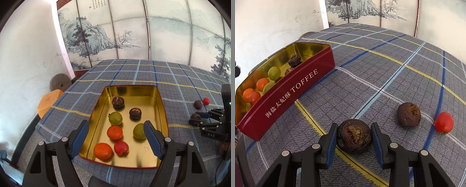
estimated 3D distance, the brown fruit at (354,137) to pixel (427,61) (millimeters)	289
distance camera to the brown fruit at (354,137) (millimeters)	95
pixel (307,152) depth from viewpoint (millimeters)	66
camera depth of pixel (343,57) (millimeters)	250
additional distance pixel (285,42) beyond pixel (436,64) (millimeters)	1026
